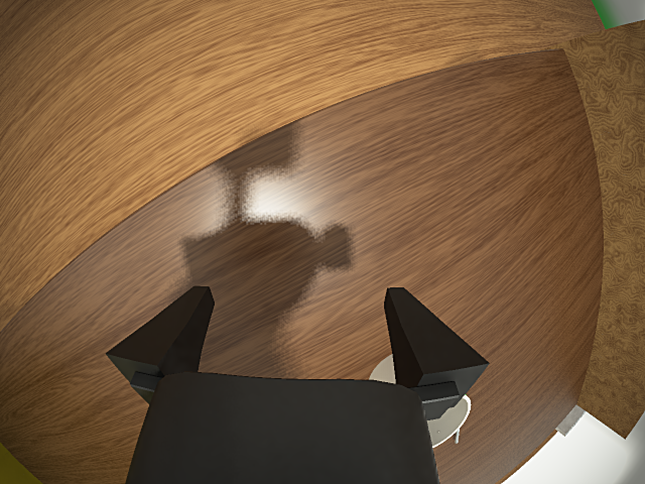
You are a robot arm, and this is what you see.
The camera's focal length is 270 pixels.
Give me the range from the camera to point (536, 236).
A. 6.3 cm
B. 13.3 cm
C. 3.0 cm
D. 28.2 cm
D
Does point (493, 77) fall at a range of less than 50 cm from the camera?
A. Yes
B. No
A
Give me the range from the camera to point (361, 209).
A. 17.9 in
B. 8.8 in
B
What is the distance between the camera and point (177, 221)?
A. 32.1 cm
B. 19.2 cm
B
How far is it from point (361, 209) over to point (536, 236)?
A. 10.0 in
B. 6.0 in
A
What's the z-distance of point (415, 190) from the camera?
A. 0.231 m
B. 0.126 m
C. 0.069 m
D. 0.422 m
A
